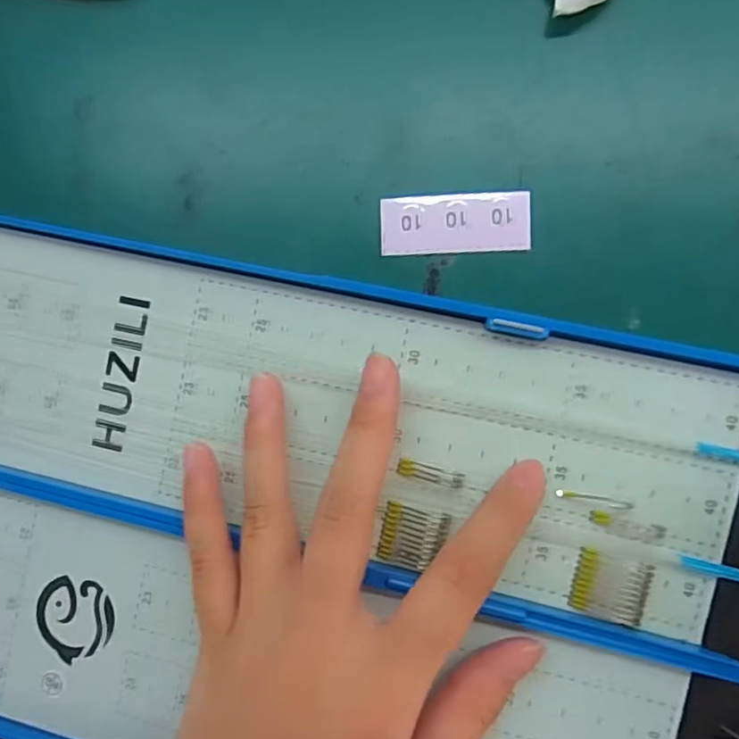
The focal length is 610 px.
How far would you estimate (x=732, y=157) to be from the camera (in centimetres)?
20.1

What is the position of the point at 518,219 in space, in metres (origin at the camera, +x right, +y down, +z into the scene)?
(0.046, -0.046, 0.201)

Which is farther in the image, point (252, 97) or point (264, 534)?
point (252, 97)

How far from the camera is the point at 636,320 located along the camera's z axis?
0.198 m

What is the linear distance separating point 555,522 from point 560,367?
4.8 centimetres

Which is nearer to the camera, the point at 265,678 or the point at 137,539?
the point at 265,678

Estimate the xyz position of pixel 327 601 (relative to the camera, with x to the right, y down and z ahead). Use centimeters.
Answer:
(-1.2, 6.3, 16.2)

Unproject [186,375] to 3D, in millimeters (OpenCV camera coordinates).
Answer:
(-62, 3, 202)

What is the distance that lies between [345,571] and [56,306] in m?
0.133

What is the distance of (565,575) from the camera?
0.191 metres

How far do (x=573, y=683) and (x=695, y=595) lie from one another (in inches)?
1.77

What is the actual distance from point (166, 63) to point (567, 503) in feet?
0.648

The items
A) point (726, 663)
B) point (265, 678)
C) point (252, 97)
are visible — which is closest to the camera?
point (265, 678)

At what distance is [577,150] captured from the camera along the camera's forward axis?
0.202 metres

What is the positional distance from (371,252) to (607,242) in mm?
73

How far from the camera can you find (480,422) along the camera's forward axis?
0.195 metres

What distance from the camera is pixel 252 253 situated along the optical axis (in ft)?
0.669

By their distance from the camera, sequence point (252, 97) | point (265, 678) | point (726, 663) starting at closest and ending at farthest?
1. point (265, 678)
2. point (726, 663)
3. point (252, 97)

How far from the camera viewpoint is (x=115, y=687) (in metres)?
0.198

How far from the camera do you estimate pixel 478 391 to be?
196mm

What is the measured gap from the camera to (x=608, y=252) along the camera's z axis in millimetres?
200

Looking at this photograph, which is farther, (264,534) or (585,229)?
(585,229)

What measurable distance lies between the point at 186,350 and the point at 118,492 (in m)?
0.054
